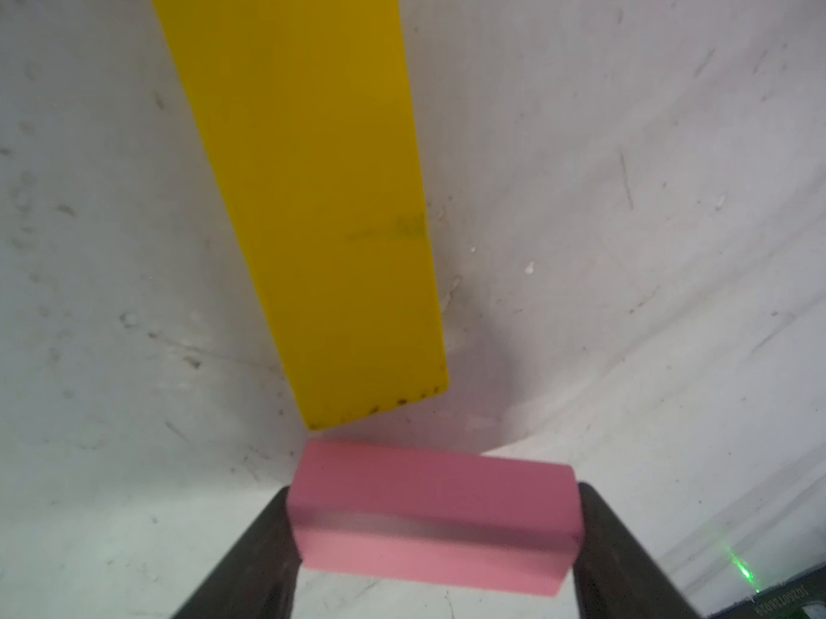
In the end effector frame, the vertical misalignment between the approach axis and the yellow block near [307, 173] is 0.074 metres up.
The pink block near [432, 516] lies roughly 0.014 metres from the fingertips.
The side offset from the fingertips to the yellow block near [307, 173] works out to 0.019 metres left.
